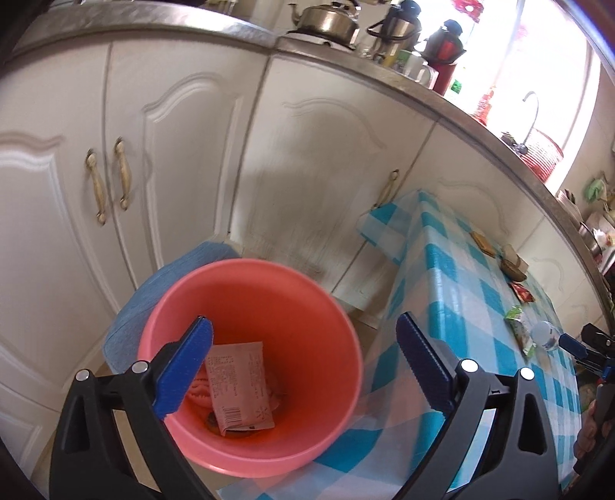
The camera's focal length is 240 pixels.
Let me know the depth of pixel x=220, y=406. In centimetres, please.
Answer:
roughly 26.3 centimetres
The red trash bucket near x=307, y=292 is how far from the blue cloth near x=169, y=276? In centimetres, please.
Answer:
roughly 16.5 centimetres
If I'm looking through this camera, how far away is the red trash bucket near x=307, y=292? In centimetres, please.
Answer:
roughly 27.5 centimetres
Find the distance between the blue cloth near x=169, y=276 and the camera. In centimetres, please.
Answer:
roughly 24.1 centimetres
The flat wrapper near x=238, y=384 — depth? In centimetres, please.
Answer:
roughly 29.0 centimetres
Camera-to-pixel x=105, y=276 range? In centimetres, please.
Answer:
roughly 33.4 centimetres
